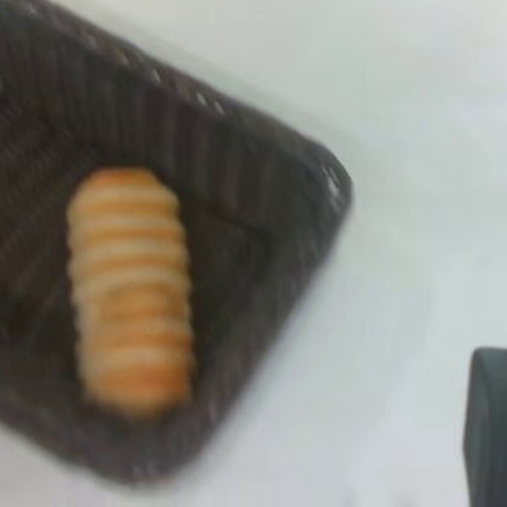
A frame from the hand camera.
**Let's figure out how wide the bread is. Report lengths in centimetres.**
6.3

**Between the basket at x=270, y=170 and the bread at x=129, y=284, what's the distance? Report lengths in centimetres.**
9.6

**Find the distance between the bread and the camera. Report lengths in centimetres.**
39.5

